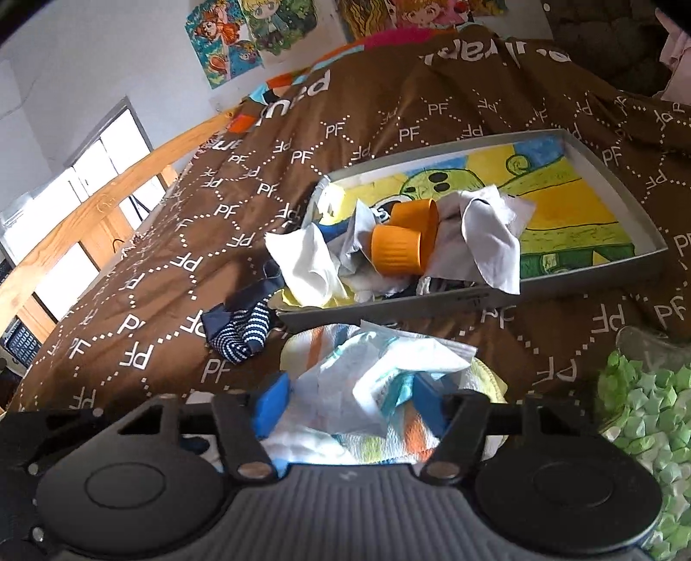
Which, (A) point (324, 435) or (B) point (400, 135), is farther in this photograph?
(B) point (400, 135)

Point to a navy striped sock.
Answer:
(242, 328)

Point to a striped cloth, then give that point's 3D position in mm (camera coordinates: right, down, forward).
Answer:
(410,432), at (30, 66, 148)

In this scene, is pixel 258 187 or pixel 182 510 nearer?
pixel 182 510

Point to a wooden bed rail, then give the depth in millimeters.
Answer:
(87, 203), 425 millimeters

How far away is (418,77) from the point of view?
1.389 ft

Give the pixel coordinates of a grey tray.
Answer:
(617, 190)

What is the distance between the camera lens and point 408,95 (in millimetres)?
421

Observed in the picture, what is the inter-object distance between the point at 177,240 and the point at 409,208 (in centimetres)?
28.6

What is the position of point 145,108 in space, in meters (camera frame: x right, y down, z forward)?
(-0.922, -0.866, 1.029)

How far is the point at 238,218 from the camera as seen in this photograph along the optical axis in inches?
16.36

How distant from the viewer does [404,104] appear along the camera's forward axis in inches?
16.48

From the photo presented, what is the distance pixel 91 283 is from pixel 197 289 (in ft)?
0.978

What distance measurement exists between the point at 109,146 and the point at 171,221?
1.517 meters

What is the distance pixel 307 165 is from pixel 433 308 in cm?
32.6

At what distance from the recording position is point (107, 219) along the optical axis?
1.546 feet

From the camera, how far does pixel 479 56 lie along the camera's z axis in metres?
0.392

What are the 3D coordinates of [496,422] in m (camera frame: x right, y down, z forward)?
(0.039, 0.033, 0.075)

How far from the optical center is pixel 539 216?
0.274 m

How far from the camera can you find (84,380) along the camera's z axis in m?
0.225

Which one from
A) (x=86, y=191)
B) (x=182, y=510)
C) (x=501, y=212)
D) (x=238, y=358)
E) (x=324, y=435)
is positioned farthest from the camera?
(x=86, y=191)

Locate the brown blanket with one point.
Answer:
[173,268]
